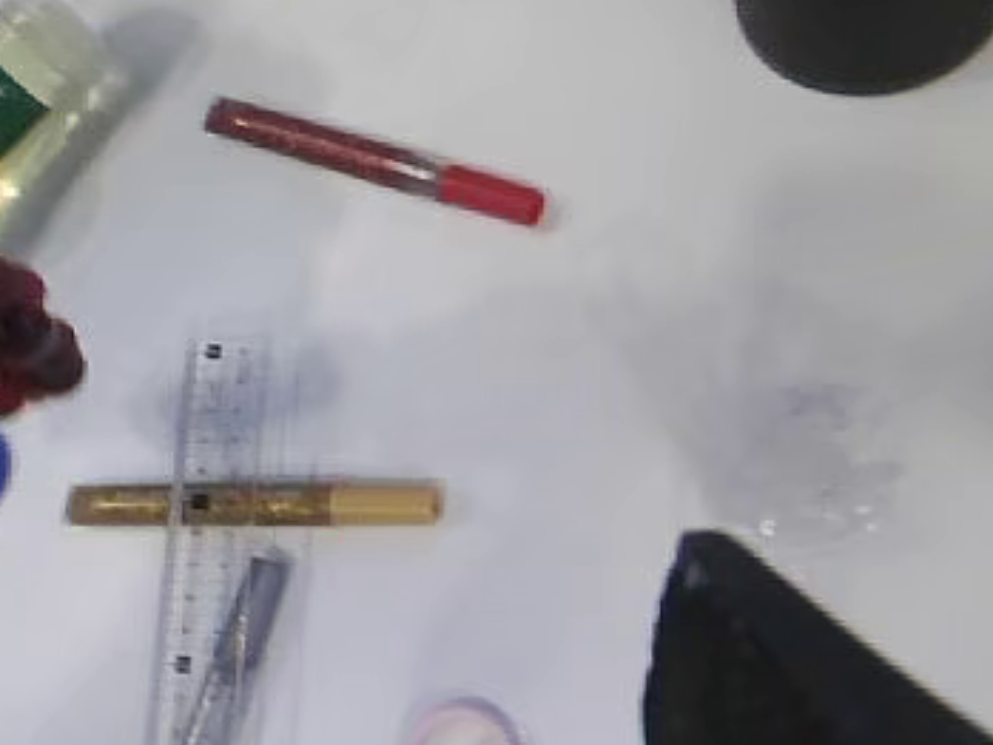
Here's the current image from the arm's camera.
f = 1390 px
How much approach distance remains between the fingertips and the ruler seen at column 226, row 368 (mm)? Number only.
320
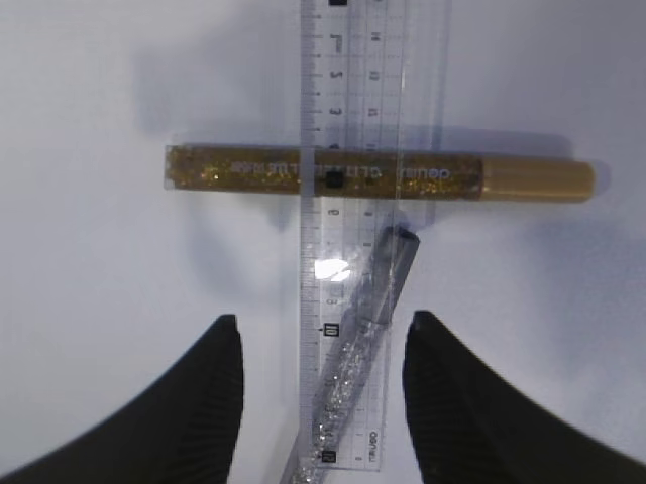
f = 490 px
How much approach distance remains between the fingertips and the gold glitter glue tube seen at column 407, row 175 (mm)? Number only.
42
